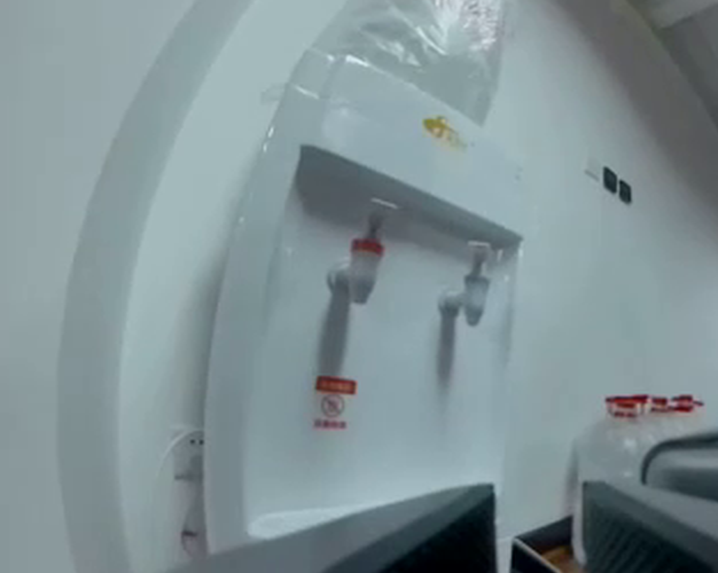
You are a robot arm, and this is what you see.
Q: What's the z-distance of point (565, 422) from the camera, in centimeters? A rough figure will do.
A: 87
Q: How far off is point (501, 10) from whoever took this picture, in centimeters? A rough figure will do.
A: 40
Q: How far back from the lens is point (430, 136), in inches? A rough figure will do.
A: 12
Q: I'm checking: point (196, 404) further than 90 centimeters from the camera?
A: No.
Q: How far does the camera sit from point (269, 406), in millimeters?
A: 267
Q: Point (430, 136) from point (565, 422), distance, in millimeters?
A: 968
